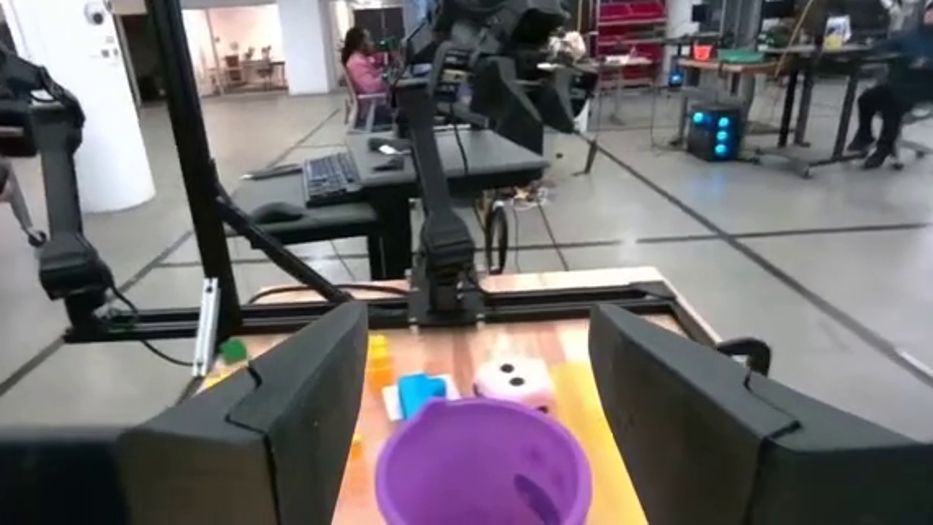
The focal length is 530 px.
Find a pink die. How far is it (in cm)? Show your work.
Location: (512, 378)
Edge pixels: (477, 370), (553, 388)
Apparent size = √((553 − 477)² + (388 − 370)²) = 78 px
Actual size ≈ 8.9 cm
Distance from the camera = focal length × actual size ÷ apparent size = 530 × 8.9 ÷ 78 = 60.5 cm
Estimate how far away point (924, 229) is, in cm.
331.9
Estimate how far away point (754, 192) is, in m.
4.140
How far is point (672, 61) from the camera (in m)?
5.681
